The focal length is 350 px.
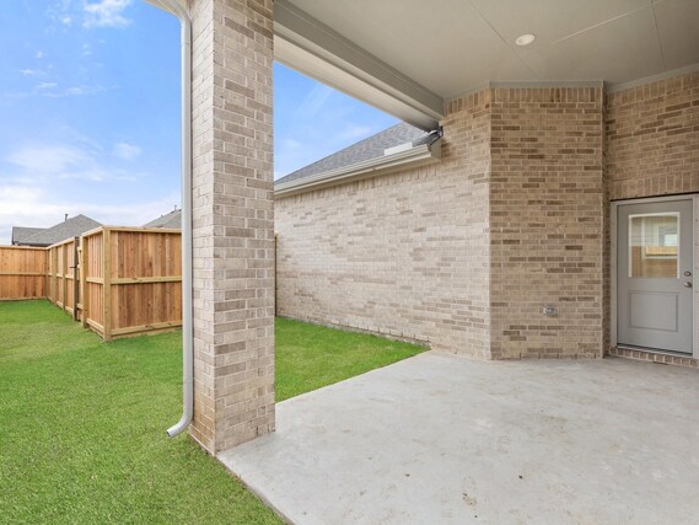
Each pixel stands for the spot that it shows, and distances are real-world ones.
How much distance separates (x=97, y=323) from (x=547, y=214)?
7.91m

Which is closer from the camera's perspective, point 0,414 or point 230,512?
point 230,512

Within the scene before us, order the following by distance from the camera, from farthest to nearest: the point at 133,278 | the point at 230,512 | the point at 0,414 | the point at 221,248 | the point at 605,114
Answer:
the point at 133,278, the point at 605,114, the point at 0,414, the point at 221,248, the point at 230,512

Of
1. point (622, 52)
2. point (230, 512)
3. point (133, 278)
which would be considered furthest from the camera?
point (133, 278)

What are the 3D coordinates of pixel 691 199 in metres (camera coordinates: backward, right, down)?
(-4.77, 4.66, -0.85)

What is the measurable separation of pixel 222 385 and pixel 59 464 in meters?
1.19

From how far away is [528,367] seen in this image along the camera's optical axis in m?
4.81

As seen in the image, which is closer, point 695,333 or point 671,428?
point 671,428

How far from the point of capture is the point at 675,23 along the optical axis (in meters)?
3.79

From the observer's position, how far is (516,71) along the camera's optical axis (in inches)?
193

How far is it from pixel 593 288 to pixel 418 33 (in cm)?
426

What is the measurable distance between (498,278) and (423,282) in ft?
4.15

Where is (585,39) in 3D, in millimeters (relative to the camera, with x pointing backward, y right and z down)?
(-4133, 2784, -2620)

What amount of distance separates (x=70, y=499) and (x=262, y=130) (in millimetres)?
2795

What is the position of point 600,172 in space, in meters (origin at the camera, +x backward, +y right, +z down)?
(-5.11, 3.66, -1.31)

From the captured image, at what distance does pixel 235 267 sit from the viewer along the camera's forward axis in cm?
275

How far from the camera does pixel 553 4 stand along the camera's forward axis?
140 inches

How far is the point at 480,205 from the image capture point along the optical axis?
5363mm

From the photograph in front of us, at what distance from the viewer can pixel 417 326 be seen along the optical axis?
20.3 feet

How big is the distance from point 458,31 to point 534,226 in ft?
9.43

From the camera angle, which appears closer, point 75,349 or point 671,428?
point 671,428

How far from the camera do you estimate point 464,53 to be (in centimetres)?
447

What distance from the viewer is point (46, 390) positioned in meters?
3.85
